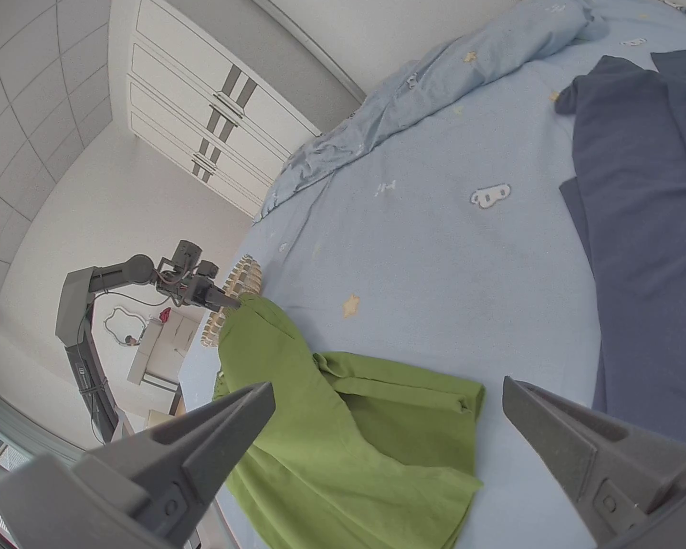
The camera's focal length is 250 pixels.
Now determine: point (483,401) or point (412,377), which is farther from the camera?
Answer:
point (412,377)
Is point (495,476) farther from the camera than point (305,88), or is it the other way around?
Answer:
point (305,88)
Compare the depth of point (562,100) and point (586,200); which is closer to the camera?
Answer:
point (586,200)
